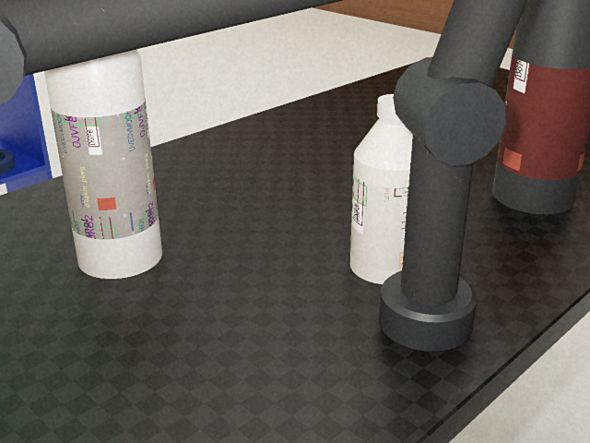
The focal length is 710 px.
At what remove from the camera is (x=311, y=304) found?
0.596 m

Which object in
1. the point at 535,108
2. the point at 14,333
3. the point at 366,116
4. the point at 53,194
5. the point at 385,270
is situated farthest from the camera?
the point at 366,116

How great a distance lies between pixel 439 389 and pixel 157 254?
0.945 ft

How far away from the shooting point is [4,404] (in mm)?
495

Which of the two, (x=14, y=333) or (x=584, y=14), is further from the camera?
(x=584, y=14)

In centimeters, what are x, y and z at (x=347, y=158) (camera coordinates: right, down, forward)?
(6.4, -7.7, 86.6)

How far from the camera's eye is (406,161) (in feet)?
1.871

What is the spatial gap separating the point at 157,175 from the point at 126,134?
24.5 centimetres

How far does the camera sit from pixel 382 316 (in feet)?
1.818

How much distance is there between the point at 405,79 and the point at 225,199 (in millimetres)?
326

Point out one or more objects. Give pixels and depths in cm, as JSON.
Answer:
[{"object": "bottle", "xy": [381, 197], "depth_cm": 58.3}]

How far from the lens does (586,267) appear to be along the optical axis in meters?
0.644

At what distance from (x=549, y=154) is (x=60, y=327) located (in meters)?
0.485

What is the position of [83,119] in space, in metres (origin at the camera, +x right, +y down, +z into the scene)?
(-0.165, -0.080, 0.562)

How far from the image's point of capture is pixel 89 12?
0.388 meters

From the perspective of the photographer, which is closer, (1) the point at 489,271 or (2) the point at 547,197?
(1) the point at 489,271

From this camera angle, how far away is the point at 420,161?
48.6 cm

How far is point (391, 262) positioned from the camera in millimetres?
610
